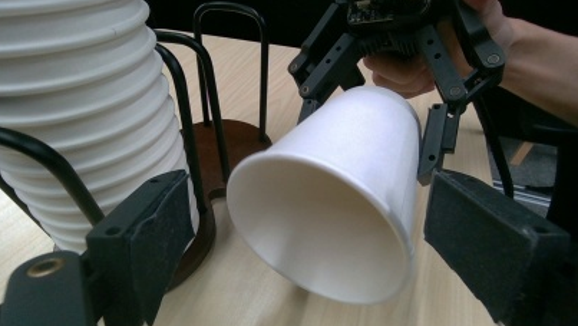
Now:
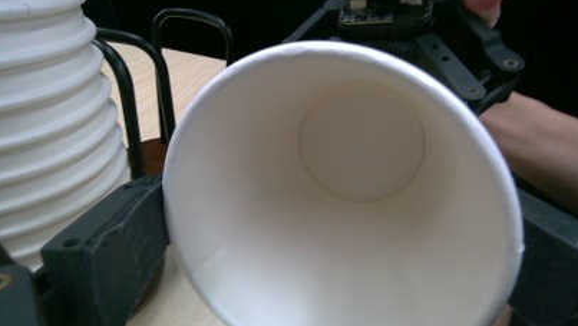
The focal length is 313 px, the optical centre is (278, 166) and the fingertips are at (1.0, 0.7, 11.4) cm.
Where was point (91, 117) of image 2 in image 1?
[155, 112]
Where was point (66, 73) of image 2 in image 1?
[137, 79]
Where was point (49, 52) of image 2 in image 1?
[125, 63]
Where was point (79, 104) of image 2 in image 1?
[146, 103]
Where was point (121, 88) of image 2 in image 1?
[175, 83]
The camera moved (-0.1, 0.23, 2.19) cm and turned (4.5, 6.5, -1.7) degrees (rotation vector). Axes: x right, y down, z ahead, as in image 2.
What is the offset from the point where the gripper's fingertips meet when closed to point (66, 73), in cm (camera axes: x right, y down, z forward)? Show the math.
Same point in image 1: (137, 79)
Lens distortion: small
Without the rotation = (137, 79) rotated by (-4.5, -6.5, 1.7) degrees = (98, 96)
Shift in x = 98 - 66 = 32 px
Pixels from centre = 98 - 278 = -180 px
Depth = (focal length * move right - pixels from centre * move ahead) / shift = (313 * (-0.1) - (-180) * 2.19) / 32 = (-31.3 - (-394.2)) / 32 = 362.9 / 32 = 11.3 cm
Right of the camera: about -7.8 cm
Down from the camera: about -3.4 cm
Offset = (right, down, depth) - fingertips = (-7.8, -3.4, 11.3) - (1.0, 0.7, 11.4) = (-8.8, -4.1, -0.1) cm
Between the fingers? no
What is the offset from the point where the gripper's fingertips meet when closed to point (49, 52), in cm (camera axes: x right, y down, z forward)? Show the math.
Same point in image 1: (125, 63)
Lens distortion: small
Without the rotation = (125, 63) rotated by (-4.5, -6.5, 1.7) degrees = (86, 79)
Shift in x = 86 - 49 = 37 px
Pixels from centre = 86 - 278 = -192 px
Depth = (focal length * move right - pixels from centre * move ahead) / shift = (313 * (-0.1) - (-192) * 2.19) / 37 = (-31.3 - (-420.48)) / 37 = 389.18 / 37 = 10.5 cm
Right of the camera = (x - centre x) * depth / focal length = (49 - 278) * 10.5 / 313 = -7.7 cm
Down from the camera = (y - centre y) * depth / focal length = (52 - 166) * 10.5 / 313 = -3.8 cm
Offset = (right, down, depth) - fingertips = (-7.7, -3.8, 10.5) - (1.0, 0.7, 11.4) = (-8.7, -4.5, -0.9) cm
Between the fingers? no
